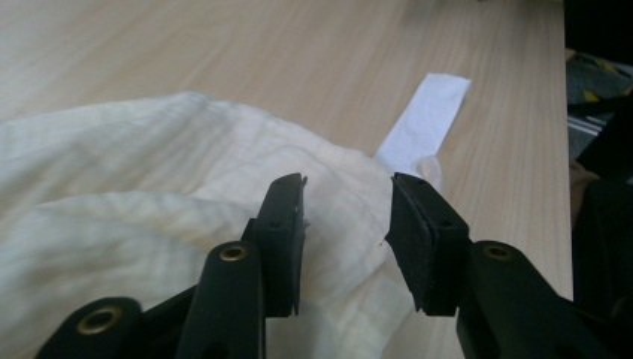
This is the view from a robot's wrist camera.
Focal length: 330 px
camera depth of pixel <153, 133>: 17cm
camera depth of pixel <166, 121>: 18cm
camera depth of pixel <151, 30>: 21cm
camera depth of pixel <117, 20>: 21cm
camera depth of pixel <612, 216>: 24cm
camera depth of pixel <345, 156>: 18cm
